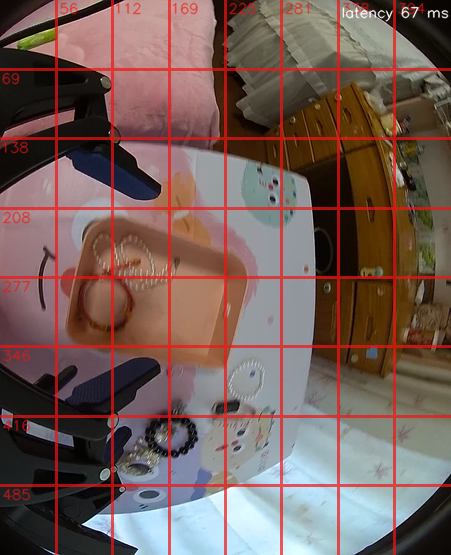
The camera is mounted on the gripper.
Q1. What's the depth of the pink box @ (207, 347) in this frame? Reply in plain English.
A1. The distance between the lens and the pink box @ (207, 347) is 26.6 centimeters.

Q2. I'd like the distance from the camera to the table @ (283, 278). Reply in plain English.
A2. The distance between the lens and the table @ (283, 278) is 32.8 centimeters.

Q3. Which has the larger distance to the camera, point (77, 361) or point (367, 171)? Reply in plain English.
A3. Out of point (77, 361) and point (367, 171), the one further from the camera is point (367, 171).

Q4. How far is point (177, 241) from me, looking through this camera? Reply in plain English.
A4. Relative to the camera, point (177, 241) sits at a depth of 21.8 centimeters.

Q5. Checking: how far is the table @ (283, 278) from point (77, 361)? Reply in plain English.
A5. The real-world distance between the table @ (283, 278) and point (77, 361) is approximately 31.5 centimeters.

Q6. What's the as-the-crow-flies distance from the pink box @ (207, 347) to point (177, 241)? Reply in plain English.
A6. The pink box @ (207, 347) and point (177, 241) sit about 14.0 centimeters from each other.

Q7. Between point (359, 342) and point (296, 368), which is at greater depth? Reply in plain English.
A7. Out of point (359, 342) and point (296, 368), the one further from the camera is point (359, 342).

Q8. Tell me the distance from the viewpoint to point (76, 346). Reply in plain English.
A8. From the viewpoint of this photo, point (76, 346) is 19.7 centimeters away.

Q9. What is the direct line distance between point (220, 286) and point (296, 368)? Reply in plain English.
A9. Measured in 3D, the distance from point (220, 286) to point (296, 368) is 23.2 centimeters.

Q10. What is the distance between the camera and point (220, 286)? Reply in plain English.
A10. Along the camera's viewing axis, point (220, 286) is 27.4 centimeters out.

